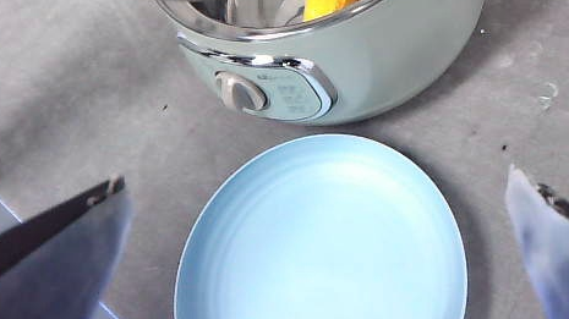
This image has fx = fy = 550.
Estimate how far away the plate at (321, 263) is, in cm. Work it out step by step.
True size: about 20.0 cm
Opposite edges: (181, 257), (465, 257)
Apparent size = 465 - 181 = 284 px
Depth = focal length * true size / apparent size = 550 * 20.0 / 284 = 38.7 cm
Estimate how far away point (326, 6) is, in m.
0.40
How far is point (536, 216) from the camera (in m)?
0.12
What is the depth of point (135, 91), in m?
0.54
